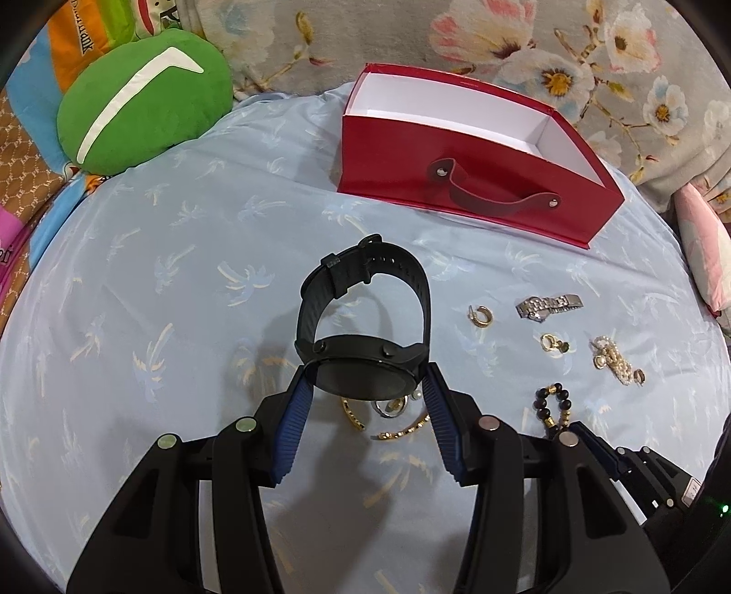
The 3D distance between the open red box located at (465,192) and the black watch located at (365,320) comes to 13.7 cm.
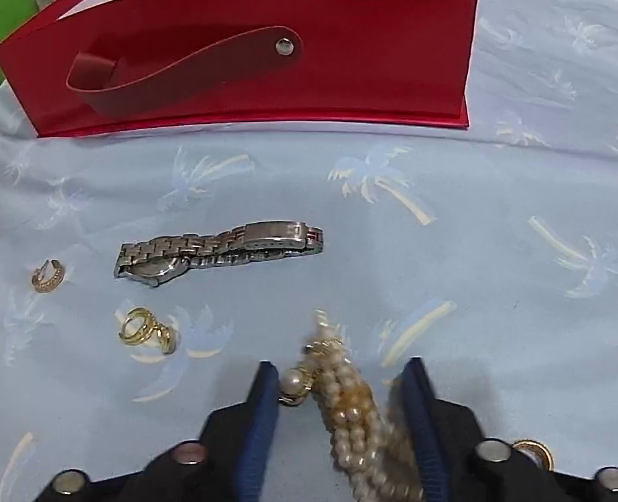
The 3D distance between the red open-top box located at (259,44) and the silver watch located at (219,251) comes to 11.2 cm.
